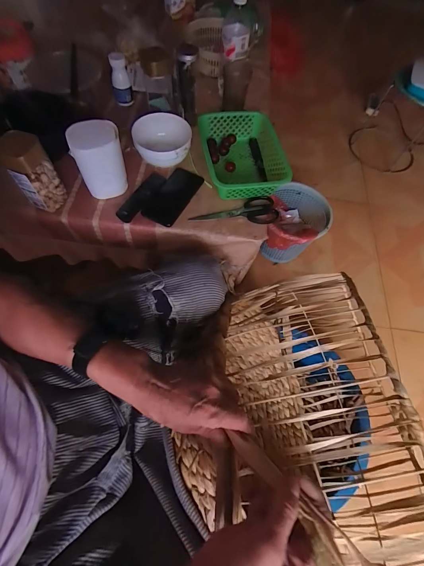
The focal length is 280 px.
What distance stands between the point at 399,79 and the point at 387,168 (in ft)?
1.204

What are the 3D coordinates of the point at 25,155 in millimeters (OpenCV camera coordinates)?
(-324, -221, 478)

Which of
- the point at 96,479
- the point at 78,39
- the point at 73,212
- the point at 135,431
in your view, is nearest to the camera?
the point at 96,479

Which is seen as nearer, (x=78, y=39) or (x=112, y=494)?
(x=112, y=494)

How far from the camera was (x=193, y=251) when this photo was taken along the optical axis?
2.183 feet

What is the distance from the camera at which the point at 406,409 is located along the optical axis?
0.304m

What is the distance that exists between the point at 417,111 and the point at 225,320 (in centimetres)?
143.1

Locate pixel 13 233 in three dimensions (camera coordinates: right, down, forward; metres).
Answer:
(-0.475, -0.119, 0.660)

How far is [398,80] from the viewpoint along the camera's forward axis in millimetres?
1089

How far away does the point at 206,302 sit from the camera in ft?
1.608

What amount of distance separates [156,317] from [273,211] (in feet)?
1.194

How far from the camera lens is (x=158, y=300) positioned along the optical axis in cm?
45.4

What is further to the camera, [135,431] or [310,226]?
[310,226]

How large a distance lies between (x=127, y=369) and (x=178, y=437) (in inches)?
6.19

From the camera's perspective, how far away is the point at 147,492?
0.428 metres

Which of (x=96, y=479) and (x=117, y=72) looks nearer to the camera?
(x=96, y=479)

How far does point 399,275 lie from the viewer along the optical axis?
43.29 inches

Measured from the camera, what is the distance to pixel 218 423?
1.053 ft

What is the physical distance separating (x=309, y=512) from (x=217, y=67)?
1.032 meters

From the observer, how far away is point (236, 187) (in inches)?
23.15

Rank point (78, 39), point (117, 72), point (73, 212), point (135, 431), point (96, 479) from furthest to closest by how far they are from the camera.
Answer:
point (78, 39)
point (117, 72)
point (73, 212)
point (135, 431)
point (96, 479)

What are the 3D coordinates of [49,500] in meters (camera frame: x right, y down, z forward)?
(-0.188, 0.251, 0.318)

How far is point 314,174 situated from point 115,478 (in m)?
1.379
